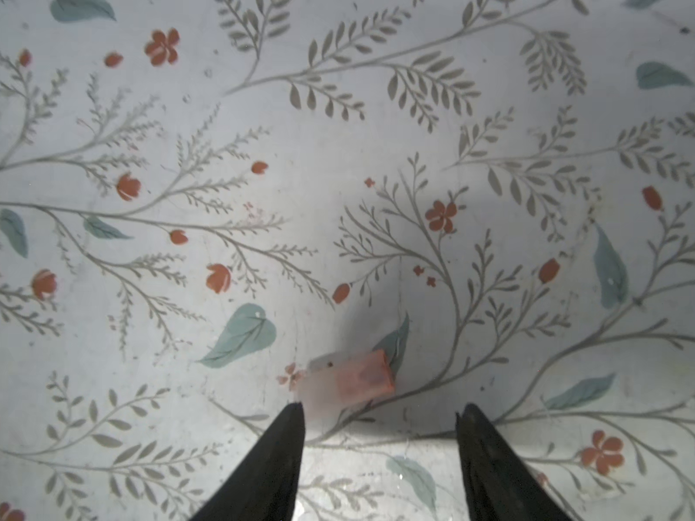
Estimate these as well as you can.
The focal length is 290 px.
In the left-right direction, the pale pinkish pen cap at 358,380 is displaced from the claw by 11 millimetres left.
